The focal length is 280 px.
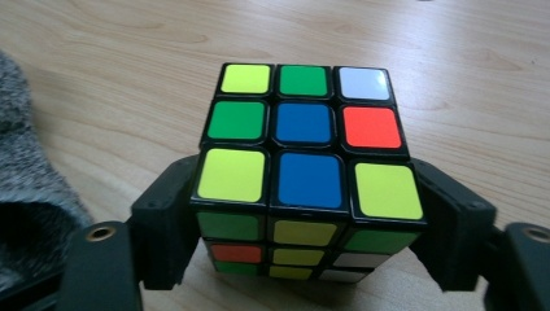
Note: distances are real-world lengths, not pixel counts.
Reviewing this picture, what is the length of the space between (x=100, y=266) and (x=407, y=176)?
67 mm

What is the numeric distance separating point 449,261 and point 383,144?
0.031 m

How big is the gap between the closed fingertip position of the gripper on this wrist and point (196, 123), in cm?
7.2

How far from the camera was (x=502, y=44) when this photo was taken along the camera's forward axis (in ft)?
0.698

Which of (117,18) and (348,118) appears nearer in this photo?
(348,118)

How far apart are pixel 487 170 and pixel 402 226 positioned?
11.4 cm

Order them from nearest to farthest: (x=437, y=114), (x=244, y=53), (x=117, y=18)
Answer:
(x=437, y=114) → (x=244, y=53) → (x=117, y=18)

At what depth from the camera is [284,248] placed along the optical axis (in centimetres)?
7.6

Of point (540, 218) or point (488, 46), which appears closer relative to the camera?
point (540, 218)

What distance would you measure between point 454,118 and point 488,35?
0.368ft

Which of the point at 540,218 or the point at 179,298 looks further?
the point at 540,218

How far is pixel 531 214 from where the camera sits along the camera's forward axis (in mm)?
127

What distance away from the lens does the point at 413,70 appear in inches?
7.50

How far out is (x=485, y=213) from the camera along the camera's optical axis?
0.199 feet

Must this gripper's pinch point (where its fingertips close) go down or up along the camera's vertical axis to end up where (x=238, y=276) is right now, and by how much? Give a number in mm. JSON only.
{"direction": "down", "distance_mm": 41}

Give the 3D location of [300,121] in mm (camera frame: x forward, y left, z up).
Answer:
(77, -7, 9)

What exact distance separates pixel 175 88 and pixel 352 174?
0.141 metres

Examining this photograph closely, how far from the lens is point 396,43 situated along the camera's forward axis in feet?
0.692

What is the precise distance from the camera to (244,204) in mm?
61

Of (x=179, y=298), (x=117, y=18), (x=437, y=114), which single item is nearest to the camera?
(x=179, y=298)

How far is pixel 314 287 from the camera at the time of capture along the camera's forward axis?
0.351ft

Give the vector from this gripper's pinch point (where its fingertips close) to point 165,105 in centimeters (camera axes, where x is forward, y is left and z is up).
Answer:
(5.2, 7.3, 3.6)

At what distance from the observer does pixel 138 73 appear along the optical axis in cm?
18.2

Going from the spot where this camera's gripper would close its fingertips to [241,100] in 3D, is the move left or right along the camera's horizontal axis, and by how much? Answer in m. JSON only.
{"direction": "left", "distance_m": 0.018}

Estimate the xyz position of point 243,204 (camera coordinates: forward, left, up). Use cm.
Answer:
(6.1, 0.7, -1.1)

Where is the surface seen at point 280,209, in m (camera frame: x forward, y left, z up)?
(0.061, -0.001, -0.012)
